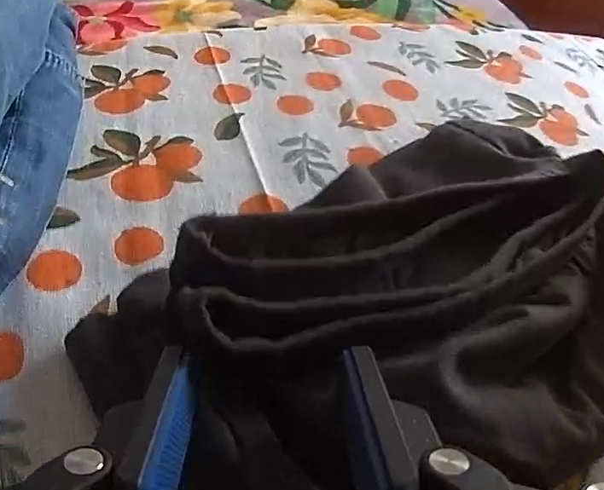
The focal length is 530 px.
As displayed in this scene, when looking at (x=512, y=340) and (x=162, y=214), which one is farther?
(x=162, y=214)

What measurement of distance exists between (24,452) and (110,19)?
0.908m

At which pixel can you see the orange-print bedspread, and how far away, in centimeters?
[305, 91], 27.7 centimeters

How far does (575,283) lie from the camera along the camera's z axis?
169mm

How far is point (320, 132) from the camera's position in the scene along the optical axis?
0.254 meters

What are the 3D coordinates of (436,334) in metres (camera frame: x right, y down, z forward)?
(0.039, 0.026, 0.146)

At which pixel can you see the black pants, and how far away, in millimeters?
(417, 296), 149 millimeters

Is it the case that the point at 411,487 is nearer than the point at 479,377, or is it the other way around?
the point at 411,487

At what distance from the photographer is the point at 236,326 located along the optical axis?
139 millimetres

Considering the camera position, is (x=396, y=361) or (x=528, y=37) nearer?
(x=396, y=361)

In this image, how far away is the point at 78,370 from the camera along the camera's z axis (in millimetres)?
153

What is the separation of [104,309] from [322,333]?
0.082 metres

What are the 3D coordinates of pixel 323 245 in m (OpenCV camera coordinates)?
(0.007, 0.000, 0.171)

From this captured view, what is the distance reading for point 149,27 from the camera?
2.777ft

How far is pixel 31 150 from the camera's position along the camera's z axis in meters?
0.186

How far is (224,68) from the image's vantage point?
11.17 inches

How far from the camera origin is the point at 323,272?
155 mm

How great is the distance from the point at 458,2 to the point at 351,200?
1.136m

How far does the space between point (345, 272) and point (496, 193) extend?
0.073 m
